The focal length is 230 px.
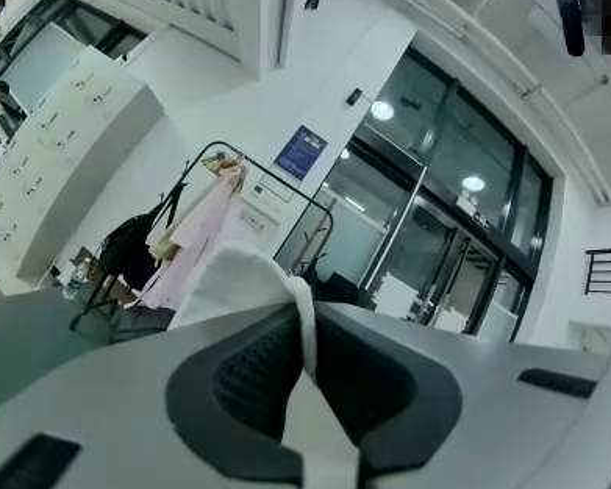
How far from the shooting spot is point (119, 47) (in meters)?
1.87

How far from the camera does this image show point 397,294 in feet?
8.40

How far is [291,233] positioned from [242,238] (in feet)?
1.72

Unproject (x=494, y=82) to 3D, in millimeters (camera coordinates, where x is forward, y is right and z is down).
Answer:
(2445, 2933, -2279)

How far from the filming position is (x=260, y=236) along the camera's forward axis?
1.97 m

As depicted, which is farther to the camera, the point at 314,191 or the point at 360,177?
the point at 360,177

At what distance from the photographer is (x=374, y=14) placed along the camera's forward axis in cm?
209.8

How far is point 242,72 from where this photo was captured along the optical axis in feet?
6.12

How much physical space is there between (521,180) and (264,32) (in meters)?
4.19

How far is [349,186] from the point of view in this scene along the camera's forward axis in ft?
8.31

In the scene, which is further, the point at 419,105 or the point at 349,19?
the point at 419,105

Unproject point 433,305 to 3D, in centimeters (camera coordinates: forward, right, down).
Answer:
(261.3, 146.5, 75.5)

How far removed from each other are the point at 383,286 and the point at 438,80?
3.22 m

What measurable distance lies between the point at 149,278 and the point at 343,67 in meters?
2.60

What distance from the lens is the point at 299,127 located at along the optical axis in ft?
6.45

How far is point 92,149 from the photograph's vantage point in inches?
51.12

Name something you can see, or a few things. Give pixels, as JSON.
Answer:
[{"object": "clothes rack", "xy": [224, 213]}]

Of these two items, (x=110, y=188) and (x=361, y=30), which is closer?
(x=110, y=188)
